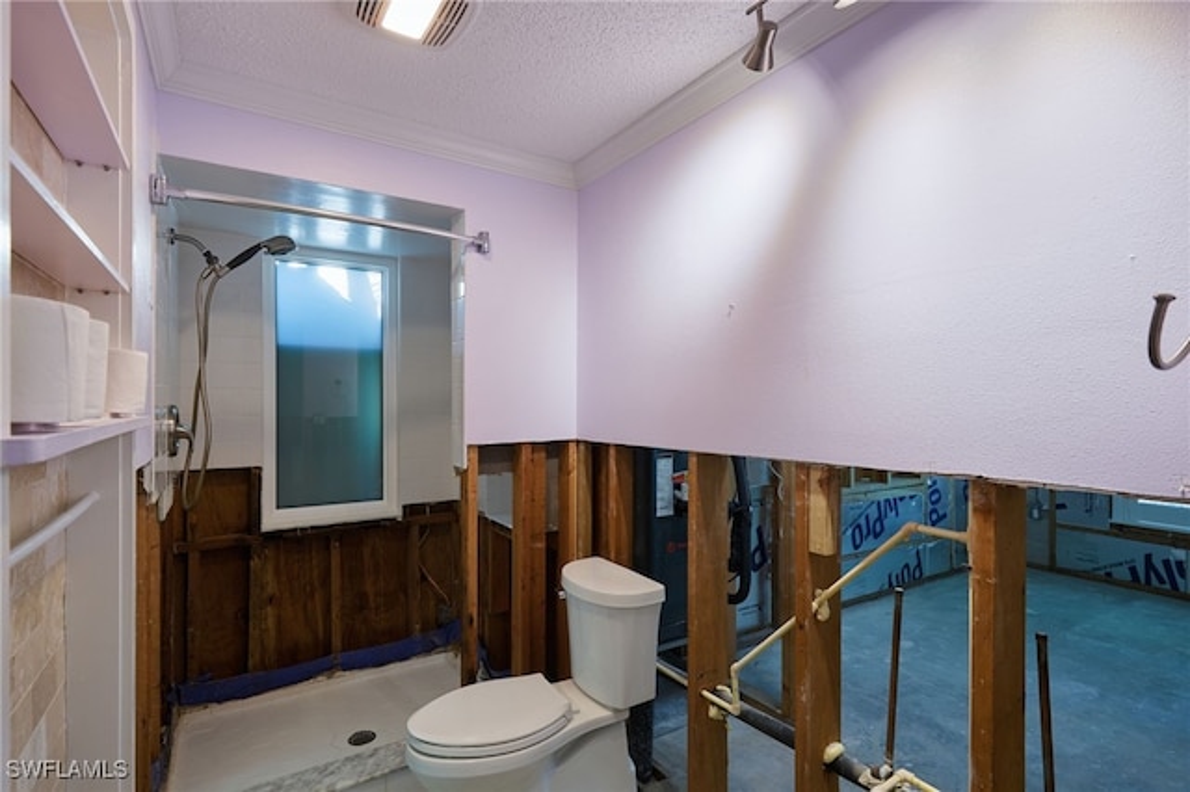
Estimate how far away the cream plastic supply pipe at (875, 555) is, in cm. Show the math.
Opposite edges: (811, 613), (965, 531)
Physical size ≈ 44.0 cm
Size in the image = √((965 − 811)² + (613 − 531)²) = 174 px
Focal length ≈ 560 px
Depth = focal length × physical size ÷ size in the image = 560 × 44.0 ÷ 174 = 141.6 cm
